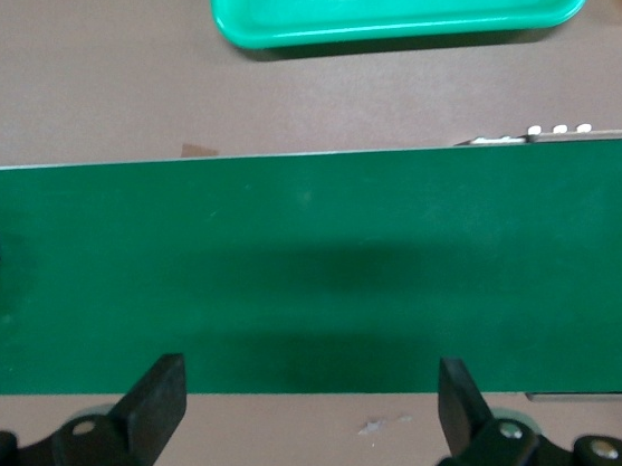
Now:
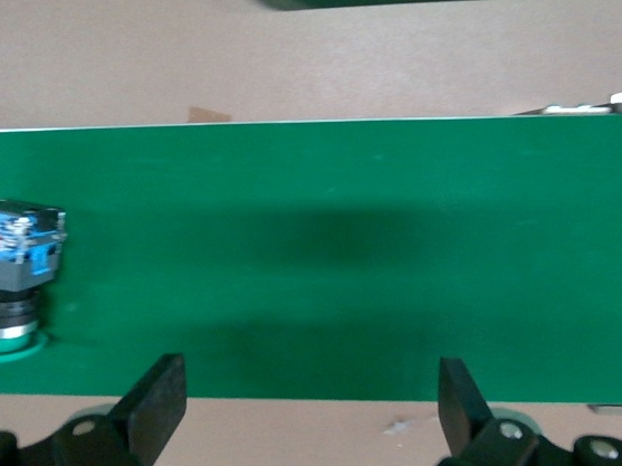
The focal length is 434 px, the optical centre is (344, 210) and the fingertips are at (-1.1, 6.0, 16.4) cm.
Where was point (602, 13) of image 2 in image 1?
[528, 60]
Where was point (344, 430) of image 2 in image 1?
[322, 431]
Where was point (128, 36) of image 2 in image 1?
[131, 85]
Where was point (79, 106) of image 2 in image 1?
[88, 145]
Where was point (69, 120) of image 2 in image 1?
[80, 156]
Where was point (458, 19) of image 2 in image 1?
[408, 66]
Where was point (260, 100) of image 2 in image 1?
[243, 136]
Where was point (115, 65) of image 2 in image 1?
[119, 109]
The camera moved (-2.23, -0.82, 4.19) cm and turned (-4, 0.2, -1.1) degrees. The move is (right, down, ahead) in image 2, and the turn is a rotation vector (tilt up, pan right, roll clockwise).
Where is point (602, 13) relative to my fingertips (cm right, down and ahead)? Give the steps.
In image 1: (528, 60)
Lens distortion: small
Without the rotation = (528, 60) rotated by (4, -0.2, 1.1) degrees = (534, 29)
Parallax in x = 534 − 602 = -68 px
Pixels from centre = 534 − 344 = 190 px
Depth = (focal length × move right − pixels from centre × move ahead) / parallax = (434 × (-2.23) − 190 × 4.19) / (-68) = (-967.82 − 796.1) / (-68) = -1763.92 / (-68) = 25.9 cm
Right of the camera ≈ 15.6 cm
Down from the camera ≈ -11.9 cm
From the fingertips = (right, down, depth) − fingertips = (15.6, -11.9, 25.9) − (-1.1, 6.0, 16.4) = (16.7, -17.9, 9.5) cm
Between the fingers? no
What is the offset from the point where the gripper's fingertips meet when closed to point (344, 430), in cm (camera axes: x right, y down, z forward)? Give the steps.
In image 1: (322, 431)
Lens distortion: small
Without the rotation = (322, 431) rotated by (4, -0.2, 1.1) degrees = (317, 394)
Parallax in y = 394 − 430 = -36 px
Pixels from centre = 394 − 210 = 184 px
Depth = (focal length × move down − pixels from centre × move ahead) / parallax = (434 × (-0.82) − 184 × 4.19) / (-36) = (-355.88 − 770.96) / (-36) = -1126.84 / (-36) = 31.3 cm
Right of the camera ≈ 0.0 cm
Down from the camera ≈ 16.0 cm
From the fingertips = (right, down, depth) − fingertips = (0.0, 16.0, 31.3) − (-1.1, 6.0, 16.4) = (1.1, 10.0, 14.9) cm
Between the fingers? no
